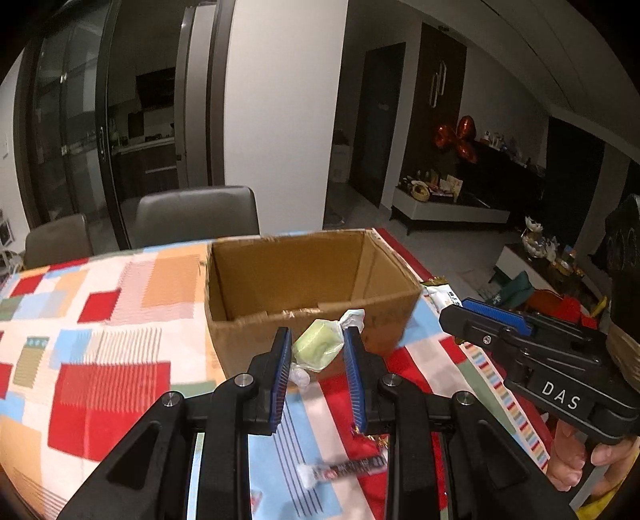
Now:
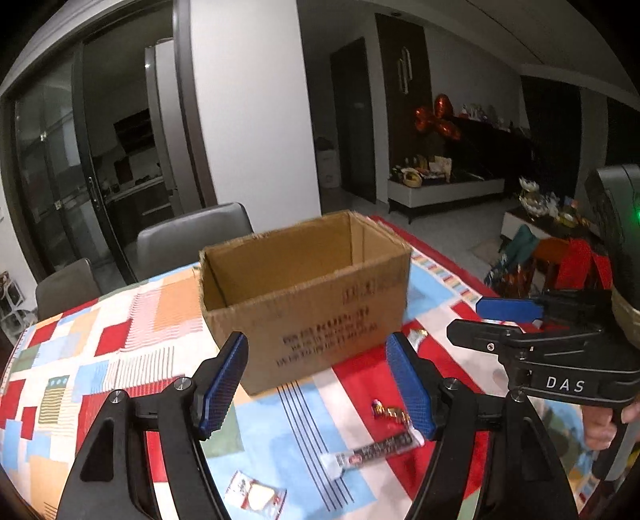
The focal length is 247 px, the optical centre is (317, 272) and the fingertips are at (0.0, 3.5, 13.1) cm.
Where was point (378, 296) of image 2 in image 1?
[380, 328]
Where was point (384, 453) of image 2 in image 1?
[357, 472]
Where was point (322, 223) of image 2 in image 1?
[335, 236]
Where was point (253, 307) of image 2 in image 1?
[261, 325]
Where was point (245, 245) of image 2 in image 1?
[255, 245]
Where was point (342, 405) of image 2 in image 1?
[324, 421]
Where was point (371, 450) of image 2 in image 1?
[345, 467]
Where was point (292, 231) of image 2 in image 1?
[304, 240]
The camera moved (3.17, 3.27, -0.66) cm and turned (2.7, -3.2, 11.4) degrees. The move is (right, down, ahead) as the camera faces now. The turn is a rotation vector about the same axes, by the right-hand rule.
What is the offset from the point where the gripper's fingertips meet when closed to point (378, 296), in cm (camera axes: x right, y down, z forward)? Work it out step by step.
Same point in image 1: (380, 328)
Lens distortion: small
Without the rotation = (380, 328) rotated by (-2.7, 3.2, -11.4) degrees = (407, 326)
Parallax in y = 326 - 296 = 30 px
Pixels from centre = 326 - 272 = 54 px
Depth = (focal length · move down - pixels from centre · move ahead) / parallax = (247 · 3.27 - 54 · (-0.66)) / 30 = (807.69 - (-35.64)) / 30 = 843.33 / 30 = 28.1 cm
Right of the camera ≈ 7.1 cm
Down from the camera ≈ 2.8 cm
Offset = (right, down, depth) - fingertips = (7.1, 2.8, 28.1) - (0.0, 3.5, 13.1) = (7.1, -0.7, 15.0) cm
Between the fingers? no
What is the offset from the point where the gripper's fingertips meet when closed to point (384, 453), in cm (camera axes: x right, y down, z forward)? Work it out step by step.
Same point in image 1: (357, 472)
Lens distortion: too large to triangulate
Estimated depth ≈ 19.9 cm
Right of the camera ≈ 7.1 cm
Down from the camera ≈ 19.0 cm
Offset = (right, down, depth) - fingertips = (7.1, 19.0, 19.9) - (0.0, 3.5, 13.1) = (7.1, 15.5, 6.8) cm
Between the fingers? no
